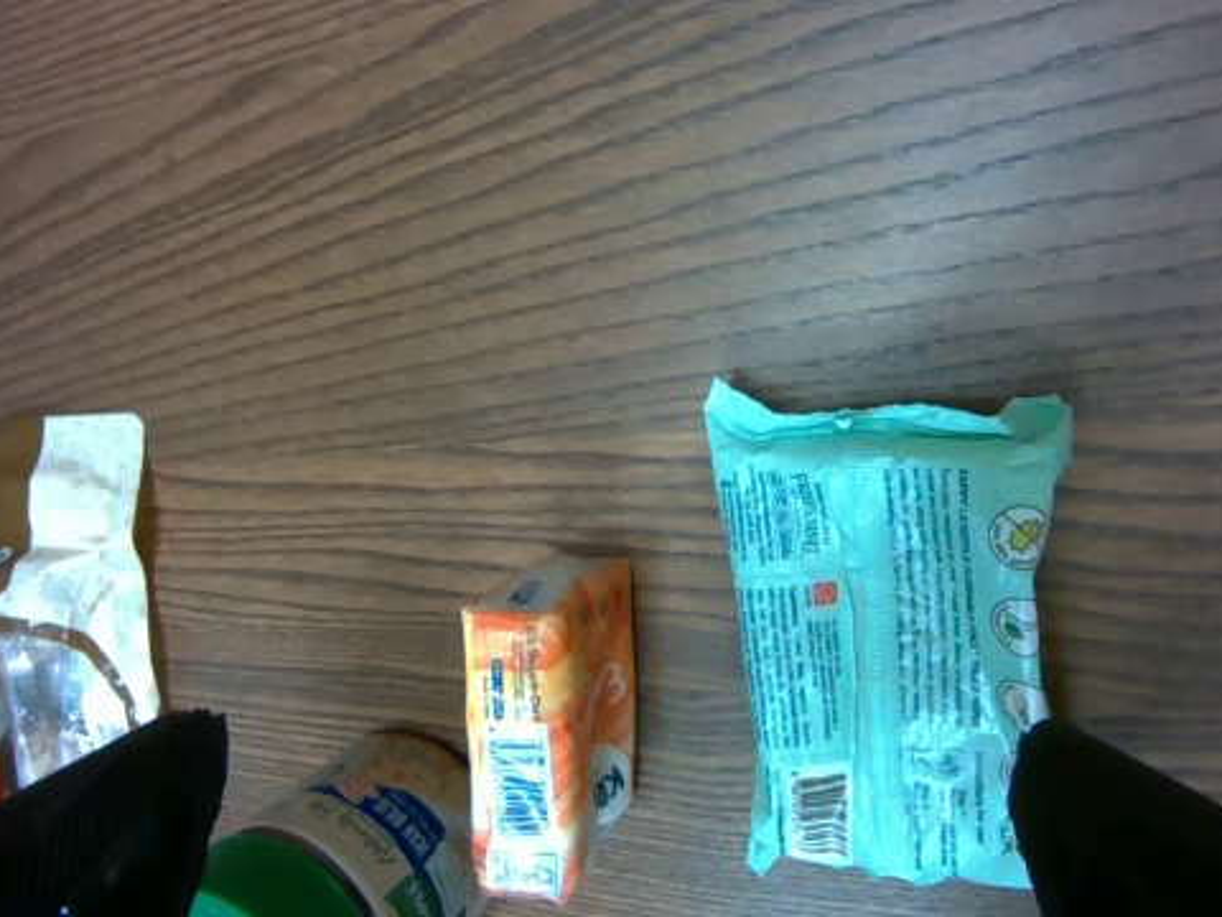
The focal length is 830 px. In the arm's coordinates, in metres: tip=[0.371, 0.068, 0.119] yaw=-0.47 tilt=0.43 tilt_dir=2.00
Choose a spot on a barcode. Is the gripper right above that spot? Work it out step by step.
Barcode: at (821, 816)
Going straight down, the gripper lands at: (773, 539)
Error right in the picture ≈ 0.013 m
Error up in the picture ≈ -0.068 m
Picture right, in the arm's axes = (cos(yaw), sin(yaw)) = (cos(-0.47), sin(-0.47)) = (0.892, -0.453)
Picture up, in the arm's axes = (-sin(yaw), cos(yaw)) = (0.453, 0.892)
Move = error right × picture right + error up × picture up = 0.013 × (0.892, -0.453) + (-0.068) × (0.453, 0.892) = (-0.019, -0.067) m
New position = tip + move = (0.371, 0.068) + (-0.019, -0.067) = (0.352, 0.001) m
Length of the move = √((-0.019)² + (-0.067)²) = 0.070 m
Lined up (within 0.02 m)? 0.070 ≥ 0.02, so no
